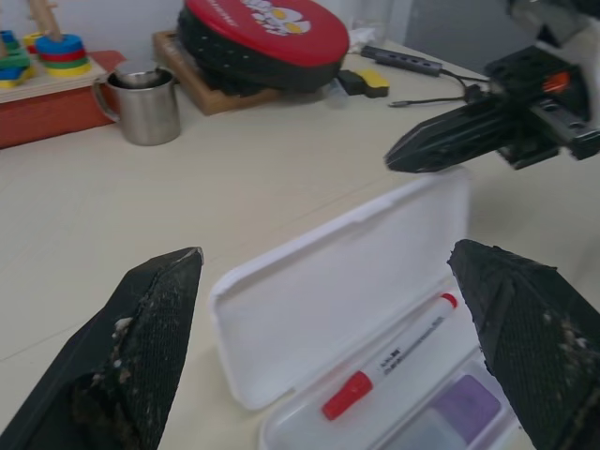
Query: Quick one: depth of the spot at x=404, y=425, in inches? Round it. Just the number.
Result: 8
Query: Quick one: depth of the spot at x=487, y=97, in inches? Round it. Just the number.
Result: 8
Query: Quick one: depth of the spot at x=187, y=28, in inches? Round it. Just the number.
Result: 18
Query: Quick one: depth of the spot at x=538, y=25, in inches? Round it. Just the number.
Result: 7
